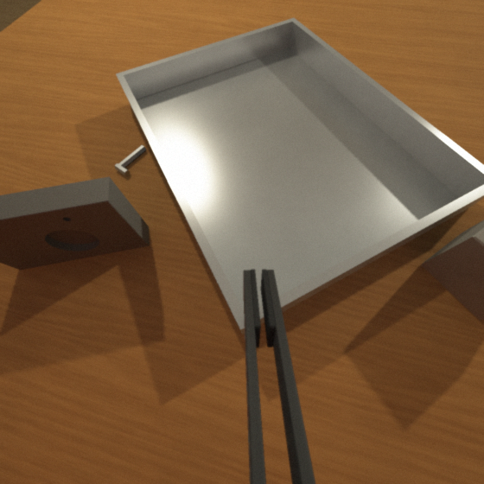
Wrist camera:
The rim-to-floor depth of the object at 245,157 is 3 cm.
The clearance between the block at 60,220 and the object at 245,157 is 4 cm.
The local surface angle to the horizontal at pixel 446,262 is 90 deg.
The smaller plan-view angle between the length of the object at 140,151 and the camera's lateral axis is 53 deg.
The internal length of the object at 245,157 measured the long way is 32 cm.
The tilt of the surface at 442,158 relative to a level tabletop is 90 deg.
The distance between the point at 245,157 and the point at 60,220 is 19 cm.
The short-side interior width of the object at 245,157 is 25 cm.
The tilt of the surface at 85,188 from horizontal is 0 deg.
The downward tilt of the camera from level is 64 deg.
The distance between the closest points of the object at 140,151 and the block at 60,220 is 7 cm.
